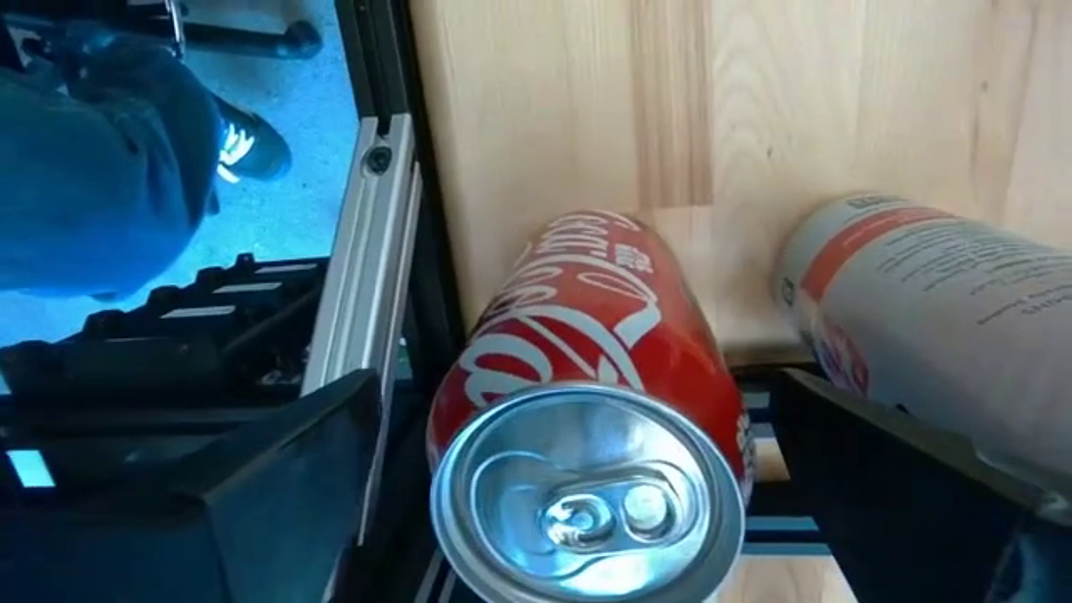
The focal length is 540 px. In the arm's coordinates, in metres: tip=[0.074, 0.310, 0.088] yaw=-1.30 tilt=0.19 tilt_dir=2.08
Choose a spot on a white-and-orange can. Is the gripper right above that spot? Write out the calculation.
White-and-orange can: at (938, 287)
Where the gripper would land: (589, 393)
Error right in the picture ≈ 0.068 m
Error up in the picture ≈ 0.021 m
Picture right, in the arm's axes = (cos(yaw), sin(yaw)) = (cos(-1.30), sin(-1.30)) = (0.267, -0.964)
Picture up, in the arm's axes = (-sin(yaw), cos(yaw)) = (0.964, 0.267)
Move = error right * picture right + error up * picture up = 0.068 * (0.267, -0.964) + 0.021 * (0.964, 0.267) = (0.038, -0.060) m
New position = tip + move = (0.074, 0.310) + (0.038, -0.060) = (0.112, 0.250) m
Length of the move = sqrt(0.038^2 + (-0.060)^2) = 0.071 m
Lined up (within 0.02 m)? 0.071 >= 0.02, so no
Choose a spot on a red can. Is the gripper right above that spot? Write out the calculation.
Red can: at (585, 350)
Where the gripper would land: (589, 393)
Error right in the picture ≈ 0.000 m
Error up in the picture ≈ 0.015 m
Picture right, in the arm's axes = (cos(yaw), sin(yaw)) = (cos(-1.30), sin(-1.30)) = (0.267, -0.964)
Picture up, in the arm's axes = (-sin(yaw), cos(yaw)) = (0.964, 0.267)
Move = error right * picture right + error up * picture up = 0.000 * (0.267, -0.964) + 0.015 * (0.964, 0.267) = (0.014, 0.004) m
New position = tip + move = (0.074, 0.310) + (0.014, 0.004) = (0.088, 0.314) m
Length of the move = sqrt(0.014^2 + 0.004^2) = 0.015 m
Lined up (within 0.02 m)? 0.015 < 0.02, so yes
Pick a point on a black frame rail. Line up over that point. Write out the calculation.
Black frame rail: at (434, 255)
Where the gripper would land: (589, 393)
Error right in the picture ≈ -0.064 m
Error up in the picture ≈ -0.002 m
Picture right, in the arm's axes = (cos(yaw), sin(yaw)) = (cos(-1.30), sin(-1.30)) = (0.267, -0.964)
Picture up, in the arm's axes = (-sin(yaw), cos(yaw)) = (0.964, 0.267)
Move = error right * picture right + error up * picture up = -0.064 * (0.267, -0.964) + (-0.002) * (0.964, 0.267) = (-0.019, 0.061) m
New position = tip + move = (0.074, 0.310) + (-0.019, 0.061) = (0.055, 0.371) m
Length of the move = sqrt((-0.019)^2 + 0.061^2) = 0.064 m
Lined up before moving (within 0.02 m)? 0.064 >= 0.02, so no
